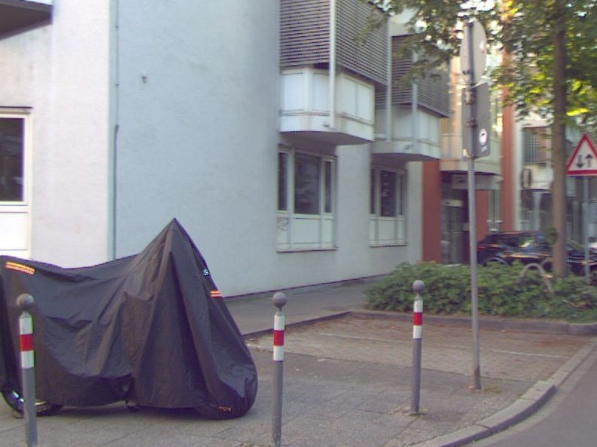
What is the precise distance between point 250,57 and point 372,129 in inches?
148

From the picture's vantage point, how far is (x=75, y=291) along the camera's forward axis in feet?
20.1

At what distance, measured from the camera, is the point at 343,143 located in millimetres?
18143

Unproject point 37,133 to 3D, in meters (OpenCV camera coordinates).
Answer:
(-3.69, -1.25, 10.99)

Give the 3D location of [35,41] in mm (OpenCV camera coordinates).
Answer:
(-3733, -2516, 10991)

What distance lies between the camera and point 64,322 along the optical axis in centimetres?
605

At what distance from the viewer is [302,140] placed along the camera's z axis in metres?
16.4

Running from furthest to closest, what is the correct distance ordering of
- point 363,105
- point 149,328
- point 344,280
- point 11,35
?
point 344,280
point 363,105
point 11,35
point 149,328

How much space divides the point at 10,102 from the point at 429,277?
23.1 feet

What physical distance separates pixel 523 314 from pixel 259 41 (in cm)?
724

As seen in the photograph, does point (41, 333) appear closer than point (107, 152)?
Yes

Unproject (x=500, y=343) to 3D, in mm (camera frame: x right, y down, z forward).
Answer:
(2709, 1545, 9743)

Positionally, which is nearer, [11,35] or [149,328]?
[149,328]

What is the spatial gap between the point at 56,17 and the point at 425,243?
51.7 feet

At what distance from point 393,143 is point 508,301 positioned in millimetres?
7915

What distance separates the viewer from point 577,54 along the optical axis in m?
12.8

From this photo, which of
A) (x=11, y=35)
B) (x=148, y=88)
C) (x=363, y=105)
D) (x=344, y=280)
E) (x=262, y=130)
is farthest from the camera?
(x=344, y=280)

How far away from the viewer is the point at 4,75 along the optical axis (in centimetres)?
1097

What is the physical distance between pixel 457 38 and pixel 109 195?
6.10 meters

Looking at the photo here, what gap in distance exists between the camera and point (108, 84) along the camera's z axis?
36.8ft

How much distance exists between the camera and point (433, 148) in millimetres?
20528

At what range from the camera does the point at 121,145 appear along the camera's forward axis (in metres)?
11.4

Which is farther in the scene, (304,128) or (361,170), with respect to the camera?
(361,170)
